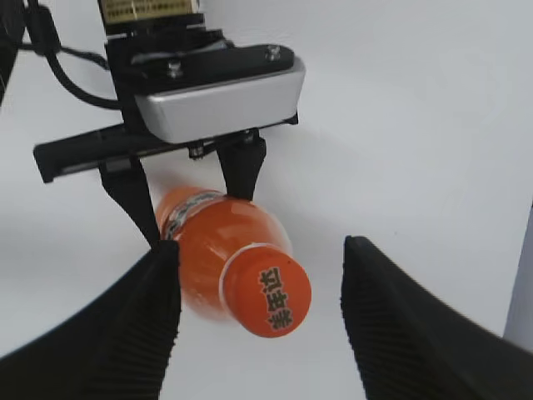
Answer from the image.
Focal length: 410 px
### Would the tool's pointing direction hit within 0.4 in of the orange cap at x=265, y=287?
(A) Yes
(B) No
B

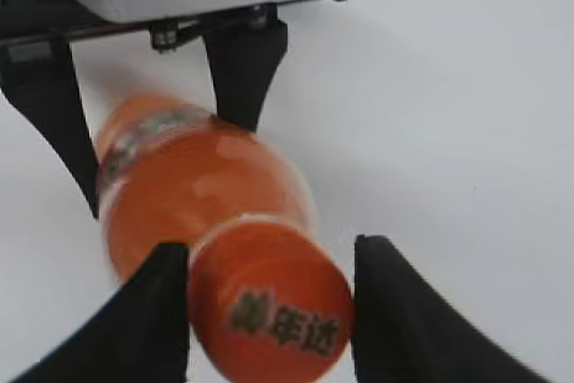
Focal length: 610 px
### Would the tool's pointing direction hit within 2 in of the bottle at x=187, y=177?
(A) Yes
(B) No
A

